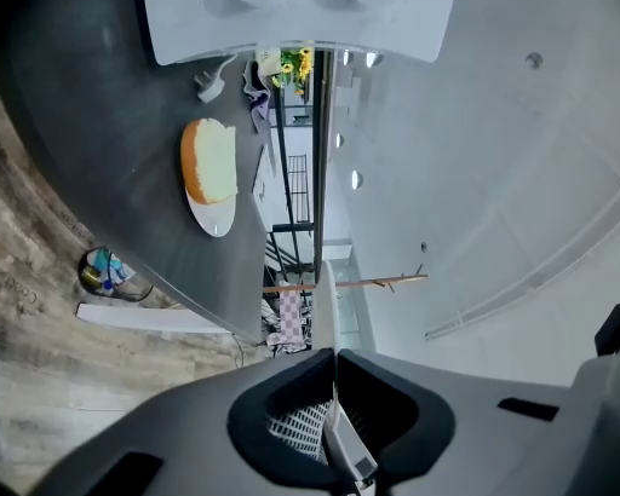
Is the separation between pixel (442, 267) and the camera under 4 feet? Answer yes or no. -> No
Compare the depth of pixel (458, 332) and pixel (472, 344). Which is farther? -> Pixel (458, 332)
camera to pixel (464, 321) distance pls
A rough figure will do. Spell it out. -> Seven feet
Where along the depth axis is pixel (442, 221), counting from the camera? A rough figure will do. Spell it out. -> Ten feet
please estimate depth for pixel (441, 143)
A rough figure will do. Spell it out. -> Nine feet
